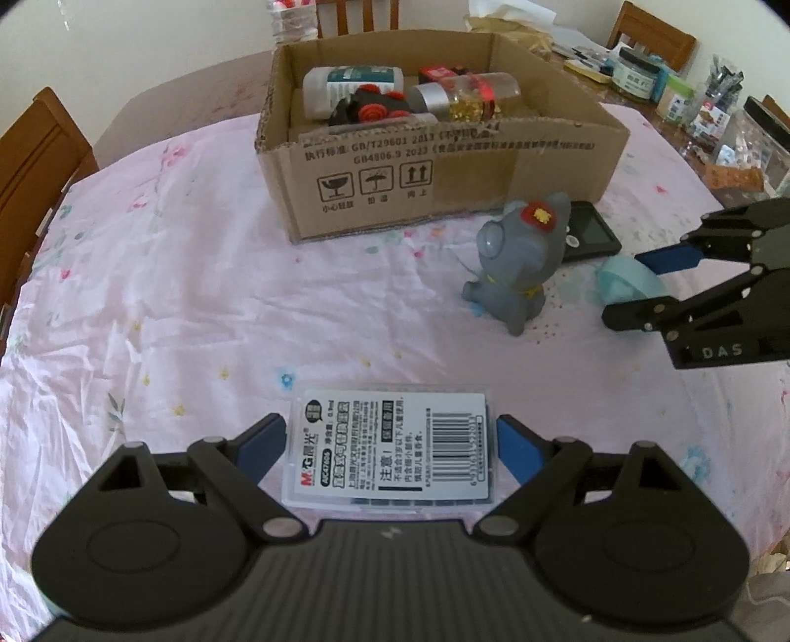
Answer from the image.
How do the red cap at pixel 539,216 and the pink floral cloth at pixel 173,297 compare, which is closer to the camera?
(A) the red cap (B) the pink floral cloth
(A) the red cap
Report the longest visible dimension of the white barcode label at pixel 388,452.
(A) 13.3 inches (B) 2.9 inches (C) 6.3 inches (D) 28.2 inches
(B) 2.9 inches
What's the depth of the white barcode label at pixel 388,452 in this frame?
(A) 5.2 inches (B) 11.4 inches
(A) 5.2 inches
